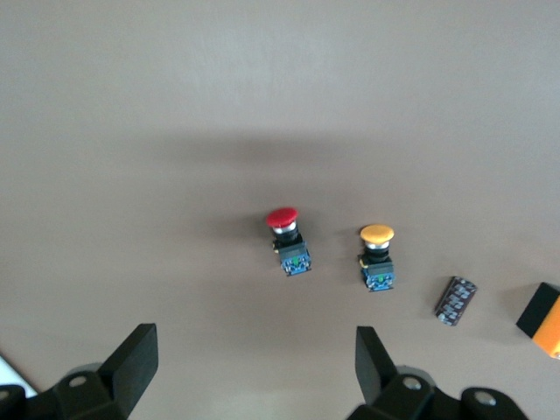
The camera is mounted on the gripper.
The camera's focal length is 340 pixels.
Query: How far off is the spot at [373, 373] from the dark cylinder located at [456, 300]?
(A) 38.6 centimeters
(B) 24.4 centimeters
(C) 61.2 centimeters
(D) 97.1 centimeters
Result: (A) 38.6 centimeters
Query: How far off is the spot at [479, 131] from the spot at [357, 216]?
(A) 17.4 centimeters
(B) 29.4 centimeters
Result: (A) 17.4 centimeters
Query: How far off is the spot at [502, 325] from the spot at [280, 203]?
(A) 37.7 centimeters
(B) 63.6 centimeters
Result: (A) 37.7 centimeters
